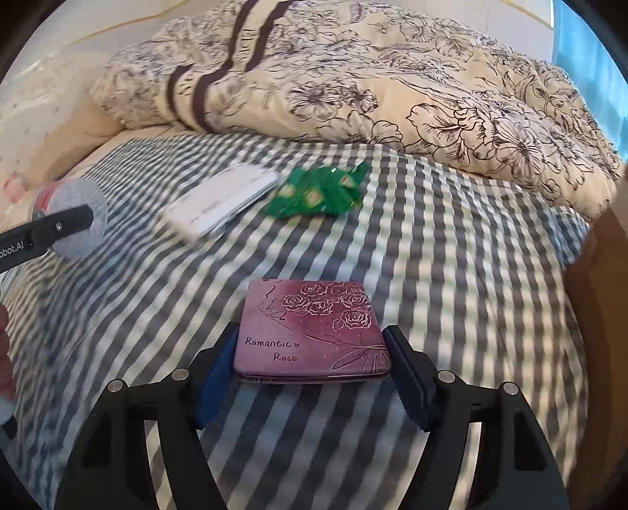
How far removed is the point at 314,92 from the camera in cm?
25.2

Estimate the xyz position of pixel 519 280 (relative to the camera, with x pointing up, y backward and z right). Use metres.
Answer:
(-0.014, -0.144, 0.167)

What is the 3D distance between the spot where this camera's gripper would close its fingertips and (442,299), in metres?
0.086

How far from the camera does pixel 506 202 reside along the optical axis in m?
0.198

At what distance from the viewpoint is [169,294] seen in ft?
0.494

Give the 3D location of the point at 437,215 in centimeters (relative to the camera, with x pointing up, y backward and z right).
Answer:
(4.2, -19.0, 10.8)

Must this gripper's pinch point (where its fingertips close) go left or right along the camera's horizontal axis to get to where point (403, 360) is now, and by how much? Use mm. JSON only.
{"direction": "right", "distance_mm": 33}

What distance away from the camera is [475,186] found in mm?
218

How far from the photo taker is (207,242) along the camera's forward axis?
0.600 ft

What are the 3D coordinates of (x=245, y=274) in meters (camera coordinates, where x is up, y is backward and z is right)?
(-0.007, -0.162, -0.047)

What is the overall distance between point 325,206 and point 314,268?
2.07 inches

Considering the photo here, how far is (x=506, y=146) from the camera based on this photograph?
0.643ft

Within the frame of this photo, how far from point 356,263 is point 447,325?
0.074 meters

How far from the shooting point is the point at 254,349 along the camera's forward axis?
9.7 centimetres

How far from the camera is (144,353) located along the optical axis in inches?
4.74

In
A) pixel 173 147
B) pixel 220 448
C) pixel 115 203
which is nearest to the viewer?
pixel 220 448

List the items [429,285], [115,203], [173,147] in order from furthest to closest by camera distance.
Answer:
[173,147], [115,203], [429,285]

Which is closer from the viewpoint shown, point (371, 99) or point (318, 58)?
point (371, 99)

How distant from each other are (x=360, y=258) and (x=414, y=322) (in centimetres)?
5.8

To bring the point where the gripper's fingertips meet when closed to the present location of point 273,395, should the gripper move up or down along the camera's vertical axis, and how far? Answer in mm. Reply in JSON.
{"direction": "down", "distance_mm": 31}

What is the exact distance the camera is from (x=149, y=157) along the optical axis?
0.986 ft

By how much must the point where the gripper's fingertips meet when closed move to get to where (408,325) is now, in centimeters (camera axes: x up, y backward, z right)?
(0.0, -0.4, 5.5)

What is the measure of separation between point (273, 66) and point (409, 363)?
1.709ft

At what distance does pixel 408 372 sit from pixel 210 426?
3.94 inches

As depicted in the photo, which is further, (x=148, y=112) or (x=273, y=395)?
(x=148, y=112)

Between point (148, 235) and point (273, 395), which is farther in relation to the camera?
point (148, 235)

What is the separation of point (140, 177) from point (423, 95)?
38.9 centimetres
